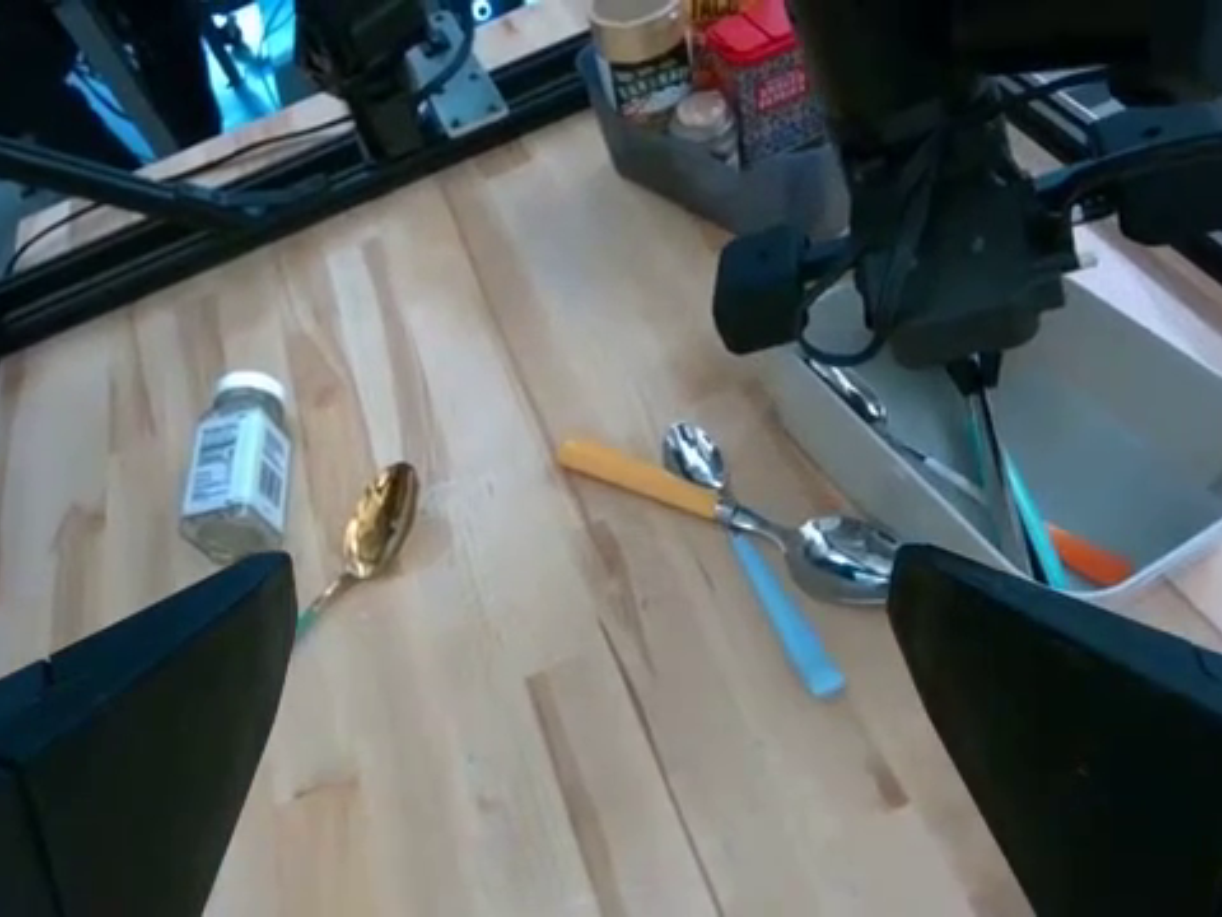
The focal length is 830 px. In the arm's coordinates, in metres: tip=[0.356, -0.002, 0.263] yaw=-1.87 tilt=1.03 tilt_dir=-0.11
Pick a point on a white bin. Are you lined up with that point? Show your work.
White bin: at (1164, 436)
Where the gripper would land if lowered vertically: (774, 908)
Error right in the picture ≈ 0.198 m
Error up in the picture ≈ 0.174 m
Picture right, in the arm's axes = (cos(yaw), sin(yaw)) = (cos(-1.87), sin(-1.87)) = (-0.295, -0.956)
Picture up, in the arm's axes = (-sin(yaw), cos(yaw)) = (0.956, -0.295)
Move = error right · picture right + error up · picture up = 0.198 · (-0.295, -0.956) + 0.174 · (0.956, -0.295) = (0.108, -0.241) m
Target = tip + move = (0.356, -0.002) + (0.108, -0.241) = (0.464, -0.243) m
Distance to move = √(0.108² + (-0.241)²) = 0.264 m
Lined up (within 0.02 m)? 0.264 ≥ 0.02, so no
